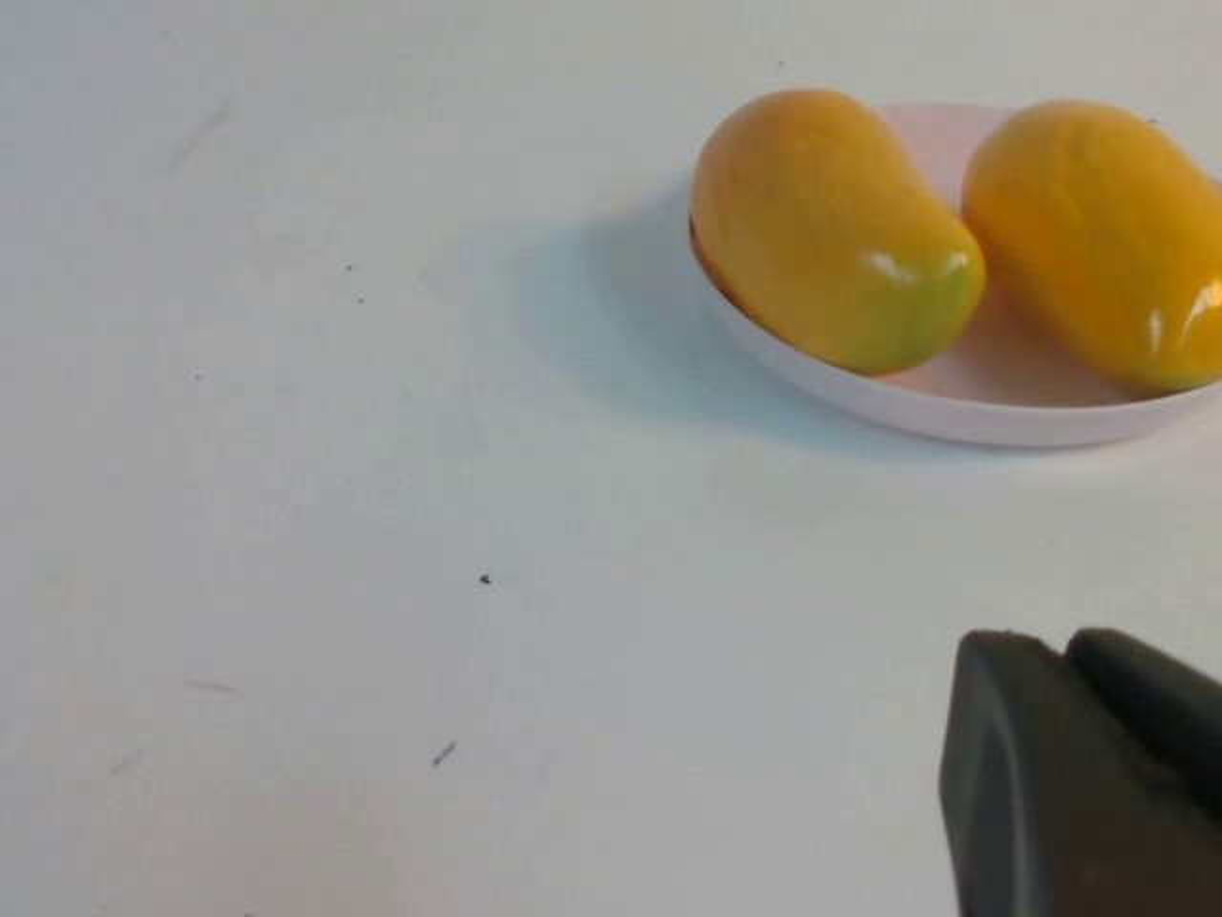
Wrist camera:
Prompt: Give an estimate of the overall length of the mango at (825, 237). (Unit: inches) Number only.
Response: 3.6

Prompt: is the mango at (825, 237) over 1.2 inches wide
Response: Yes

